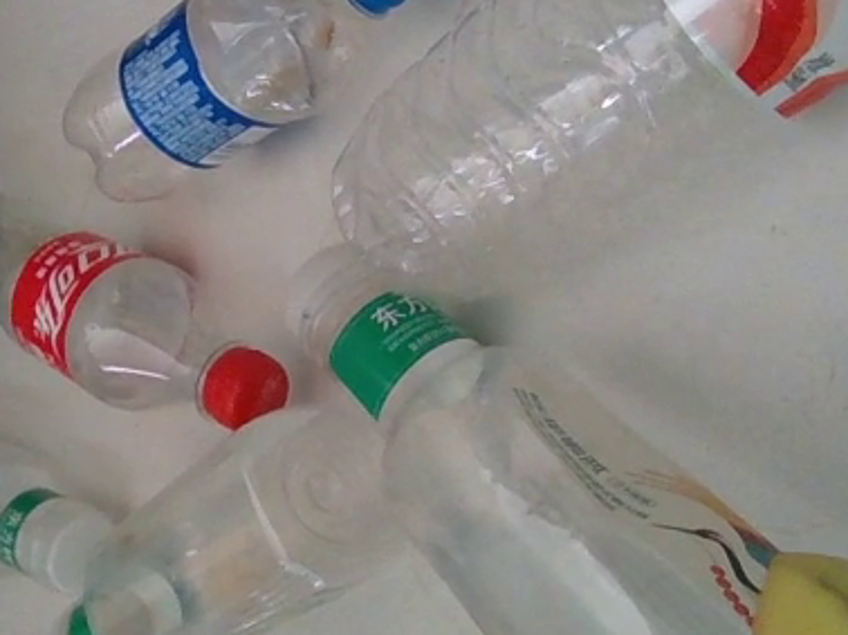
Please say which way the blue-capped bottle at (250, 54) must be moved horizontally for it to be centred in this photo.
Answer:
right
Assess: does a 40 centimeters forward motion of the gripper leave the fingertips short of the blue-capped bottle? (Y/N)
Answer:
N.
